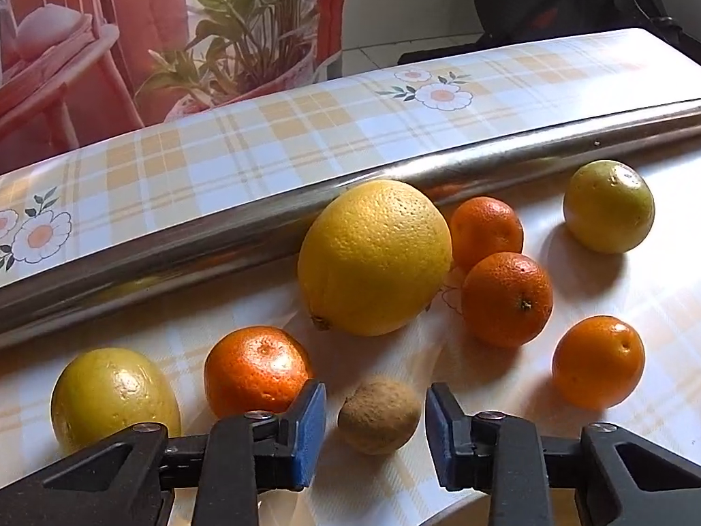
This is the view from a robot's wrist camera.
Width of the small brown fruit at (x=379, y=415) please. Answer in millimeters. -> roughly 29 mm
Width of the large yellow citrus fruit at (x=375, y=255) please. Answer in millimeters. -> roughly 62 mm
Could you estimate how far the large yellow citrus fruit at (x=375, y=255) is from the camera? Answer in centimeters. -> The depth is 18 cm.
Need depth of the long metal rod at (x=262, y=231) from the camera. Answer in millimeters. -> The depth is 212 mm.
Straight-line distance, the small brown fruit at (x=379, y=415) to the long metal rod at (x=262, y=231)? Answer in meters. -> They're about 0.09 m apart.
